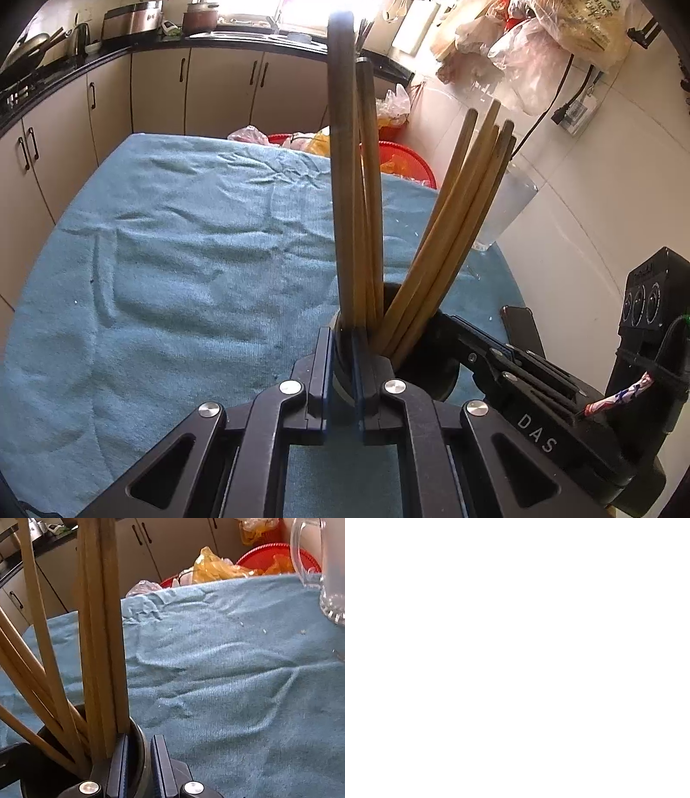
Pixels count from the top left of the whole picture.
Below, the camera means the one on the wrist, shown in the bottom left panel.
How much distance separates the camera from pixel (91,675) in inches? Round it. Don't use digits.
Answer: five inches
Is it more than 7 inches from the camera to pixel (235,612)?
Answer: yes
20 inches: is pixel (261,727) farther than that from the camera?
Answer: no
Work out how far pixel (227,731) is from pixel (91,675). In inches, please. Round it. Don't use digits.
Answer: six inches
